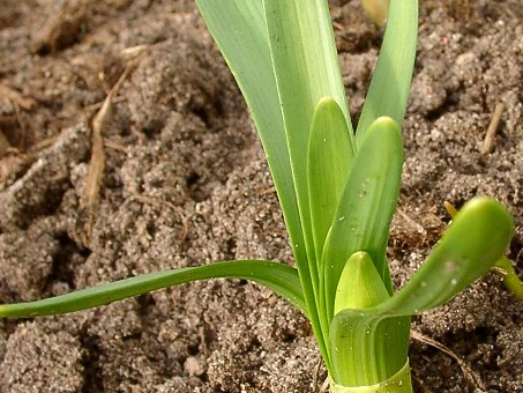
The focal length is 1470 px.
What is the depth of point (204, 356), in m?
0.352
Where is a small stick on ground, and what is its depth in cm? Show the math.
Location: (99, 154)
Edge pixels: (86, 242), (132, 61)
Size in pixels = sqrt((132 - 86)**2 + (242 - 61)**2) = 187 px
Physical size ~ 5.0 cm
Distance = focal length * physical size / size in pixels = 1470 * 5.0 / 187 = 39.3 cm
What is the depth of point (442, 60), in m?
0.392
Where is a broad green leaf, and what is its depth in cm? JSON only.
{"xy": [297, 45], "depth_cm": 29.5}
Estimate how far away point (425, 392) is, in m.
0.320
